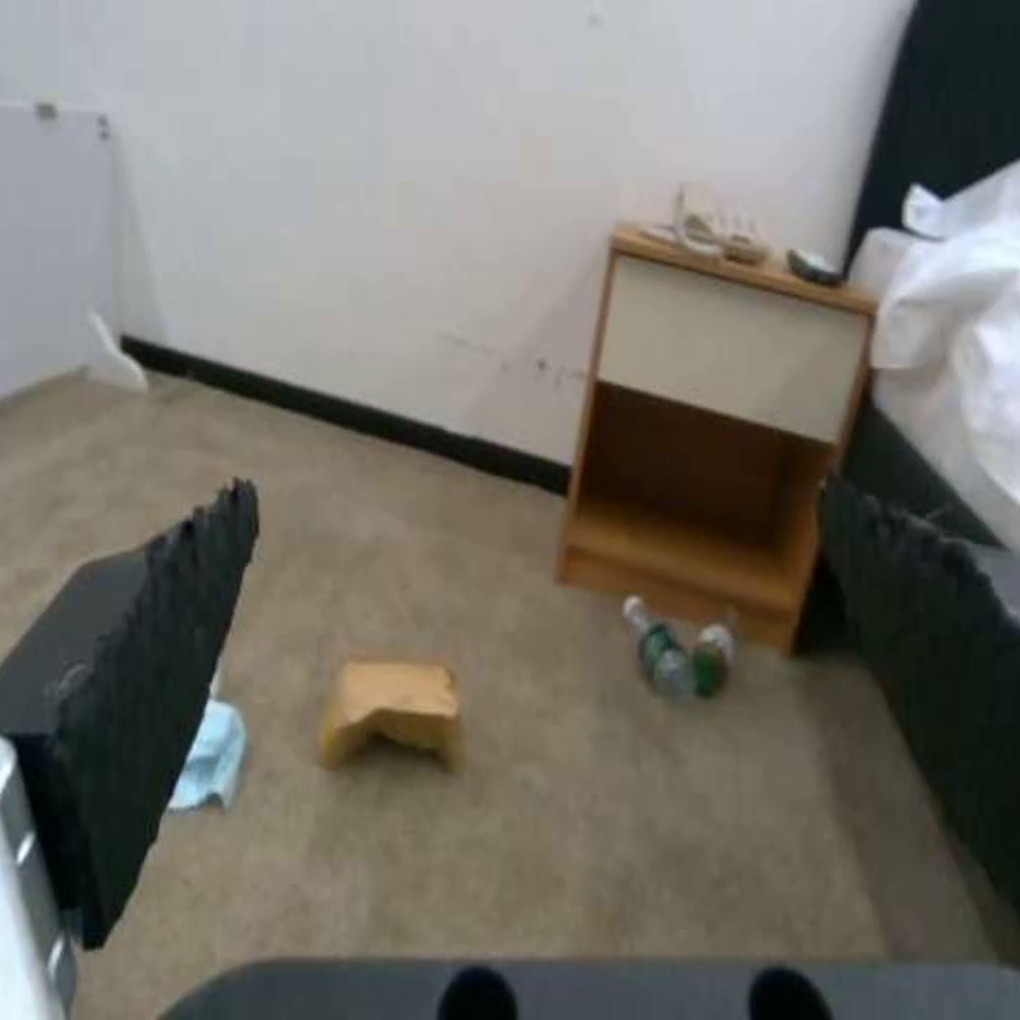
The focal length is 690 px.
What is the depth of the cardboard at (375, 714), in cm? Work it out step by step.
Actual span ≈ 14.9 cm
Opposite edges: (325, 714), (461, 715)
Span in the image = sqrt((461 - 325)^2 + (715 - 714)^2) = 136 px
Distance = focal length * actual span / span in the image = 690 * 14.9 / 136 = 75.6 cm
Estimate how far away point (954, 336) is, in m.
0.750
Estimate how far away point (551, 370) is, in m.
1.393
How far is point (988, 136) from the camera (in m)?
1.077
